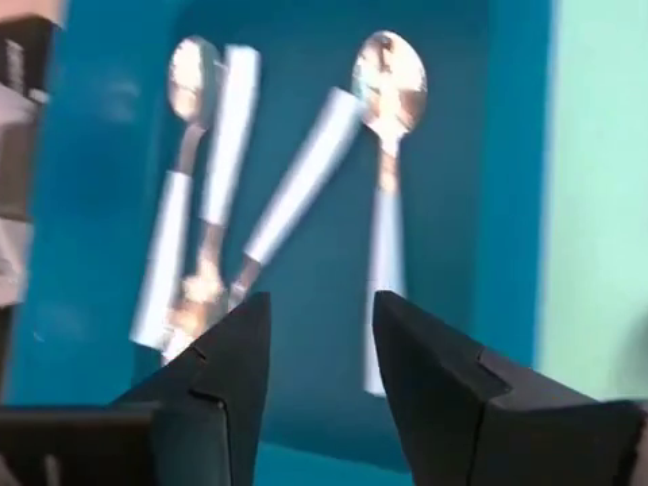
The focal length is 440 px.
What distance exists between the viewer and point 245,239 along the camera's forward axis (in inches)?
8.83

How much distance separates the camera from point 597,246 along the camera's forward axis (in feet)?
0.626

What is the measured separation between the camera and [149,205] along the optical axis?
22.9 cm

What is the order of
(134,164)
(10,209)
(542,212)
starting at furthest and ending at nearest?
(134,164)
(10,209)
(542,212)

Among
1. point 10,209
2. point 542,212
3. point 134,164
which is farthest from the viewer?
point 134,164

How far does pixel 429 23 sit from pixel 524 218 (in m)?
0.113

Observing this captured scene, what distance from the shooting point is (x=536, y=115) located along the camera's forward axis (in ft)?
0.489

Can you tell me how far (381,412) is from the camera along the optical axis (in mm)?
209

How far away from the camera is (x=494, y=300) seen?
0.606 feet

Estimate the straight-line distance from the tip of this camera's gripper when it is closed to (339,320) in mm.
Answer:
111

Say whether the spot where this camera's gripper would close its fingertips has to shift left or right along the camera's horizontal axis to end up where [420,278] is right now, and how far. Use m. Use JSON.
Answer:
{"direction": "right", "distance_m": 0.041}

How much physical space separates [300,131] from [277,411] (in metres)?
0.142

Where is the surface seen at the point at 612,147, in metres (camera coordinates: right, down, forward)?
(0.121, -0.040, 0.192)

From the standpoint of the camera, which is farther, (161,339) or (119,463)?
(161,339)

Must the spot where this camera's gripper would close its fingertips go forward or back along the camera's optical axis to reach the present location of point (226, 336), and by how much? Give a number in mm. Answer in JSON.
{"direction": "back", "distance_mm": 33}

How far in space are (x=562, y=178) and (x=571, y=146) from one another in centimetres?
1.5

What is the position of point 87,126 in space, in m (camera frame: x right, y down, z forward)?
(-0.108, -0.053, 0.191)

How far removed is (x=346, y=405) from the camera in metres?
0.212

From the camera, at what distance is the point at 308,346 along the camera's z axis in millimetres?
221

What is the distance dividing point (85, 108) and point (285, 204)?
0.331 ft

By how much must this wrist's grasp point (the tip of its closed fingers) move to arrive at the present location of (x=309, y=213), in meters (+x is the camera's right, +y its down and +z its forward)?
(-0.010, -0.034, 0.112)

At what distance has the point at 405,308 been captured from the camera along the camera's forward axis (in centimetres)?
9.6

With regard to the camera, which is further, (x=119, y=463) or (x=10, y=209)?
(x=10, y=209)

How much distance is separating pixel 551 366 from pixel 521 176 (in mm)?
85

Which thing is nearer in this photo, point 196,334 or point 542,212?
point 542,212

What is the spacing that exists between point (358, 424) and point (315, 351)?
0.130ft

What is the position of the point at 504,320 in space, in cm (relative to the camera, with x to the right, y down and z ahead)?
(6.9, 3.0, 17.3)
